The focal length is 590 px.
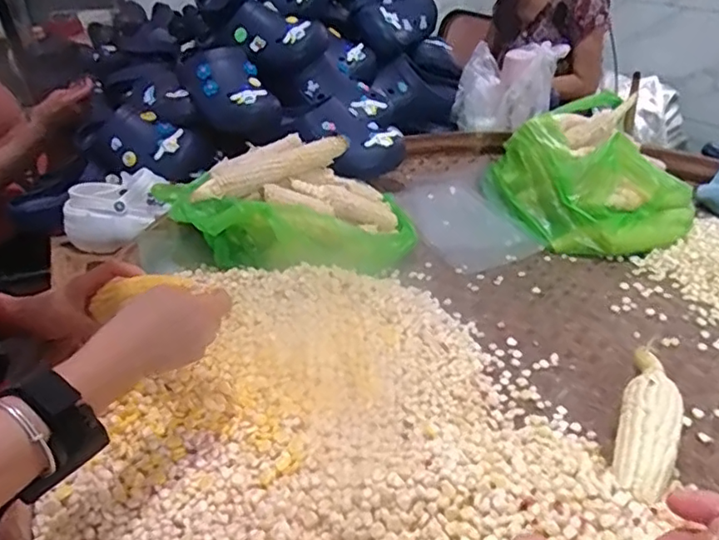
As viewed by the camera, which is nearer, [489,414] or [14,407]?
[14,407]

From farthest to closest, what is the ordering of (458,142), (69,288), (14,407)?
(458,142) → (69,288) → (14,407)

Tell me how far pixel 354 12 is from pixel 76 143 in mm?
622

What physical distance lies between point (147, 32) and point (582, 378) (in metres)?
1.557

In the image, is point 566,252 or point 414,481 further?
point 566,252

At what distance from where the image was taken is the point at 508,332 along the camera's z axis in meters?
0.704

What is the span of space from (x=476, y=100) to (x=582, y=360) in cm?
71.4

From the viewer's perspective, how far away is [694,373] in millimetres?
649

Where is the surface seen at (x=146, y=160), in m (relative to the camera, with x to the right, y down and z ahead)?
(-0.357, -0.184, 0.971)

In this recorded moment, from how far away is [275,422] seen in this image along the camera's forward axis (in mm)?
545

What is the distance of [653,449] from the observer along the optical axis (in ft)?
1.622

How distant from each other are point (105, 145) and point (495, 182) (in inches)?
27.36

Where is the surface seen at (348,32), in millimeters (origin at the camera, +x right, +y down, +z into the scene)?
(-23, -464, 1162)

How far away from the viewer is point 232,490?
0.481 meters

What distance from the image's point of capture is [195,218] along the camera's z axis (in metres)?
0.798

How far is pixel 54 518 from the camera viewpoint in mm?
466

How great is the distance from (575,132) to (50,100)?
0.955 metres

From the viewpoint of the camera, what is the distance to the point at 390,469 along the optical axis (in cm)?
46.9

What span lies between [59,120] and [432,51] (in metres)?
0.765

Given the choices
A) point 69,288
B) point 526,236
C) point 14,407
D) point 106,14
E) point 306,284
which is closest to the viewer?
point 14,407

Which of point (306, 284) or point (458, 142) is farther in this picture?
point (458, 142)

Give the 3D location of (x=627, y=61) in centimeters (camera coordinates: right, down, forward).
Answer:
(113.1, -88.5, 260.2)

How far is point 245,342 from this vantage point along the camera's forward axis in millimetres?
652
